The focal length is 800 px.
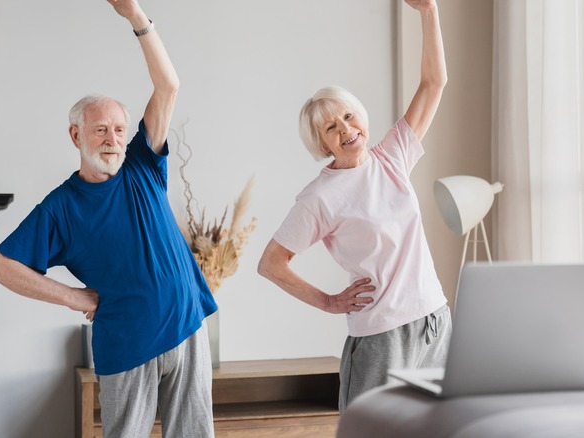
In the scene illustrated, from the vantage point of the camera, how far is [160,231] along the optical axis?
2234 millimetres

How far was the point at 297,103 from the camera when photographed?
166 inches

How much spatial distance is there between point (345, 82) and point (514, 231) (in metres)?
1.19

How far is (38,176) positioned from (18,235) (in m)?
1.71

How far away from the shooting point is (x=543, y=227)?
3.56 m

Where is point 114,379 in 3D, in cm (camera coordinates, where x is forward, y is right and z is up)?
(218, -49, -44)

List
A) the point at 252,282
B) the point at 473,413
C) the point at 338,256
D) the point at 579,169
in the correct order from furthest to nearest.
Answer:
the point at 252,282 → the point at 579,169 → the point at 338,256 → the point at 473,413

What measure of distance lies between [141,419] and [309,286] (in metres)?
0.61

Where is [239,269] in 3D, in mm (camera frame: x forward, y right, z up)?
(4088, -270, -260)

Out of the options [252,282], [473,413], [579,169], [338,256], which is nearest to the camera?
[473,413]

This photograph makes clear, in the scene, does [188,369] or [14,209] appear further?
[14,209]

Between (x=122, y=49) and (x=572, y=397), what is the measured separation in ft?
10.9

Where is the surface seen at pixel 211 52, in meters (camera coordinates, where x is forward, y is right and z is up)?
(4.11, -0.42, 0.86)

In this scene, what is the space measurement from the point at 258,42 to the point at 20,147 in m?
1.33

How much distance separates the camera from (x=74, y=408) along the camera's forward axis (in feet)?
12.4

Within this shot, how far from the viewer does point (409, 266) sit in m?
2.08

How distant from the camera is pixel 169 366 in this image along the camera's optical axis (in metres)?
2.20

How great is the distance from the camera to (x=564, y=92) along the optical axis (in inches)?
136

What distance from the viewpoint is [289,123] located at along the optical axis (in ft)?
13.8

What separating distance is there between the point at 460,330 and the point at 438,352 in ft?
3.46

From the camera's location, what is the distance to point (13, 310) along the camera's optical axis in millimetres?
3755

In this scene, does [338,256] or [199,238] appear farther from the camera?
[199,238]

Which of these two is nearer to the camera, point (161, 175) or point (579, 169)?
point (161, 175)
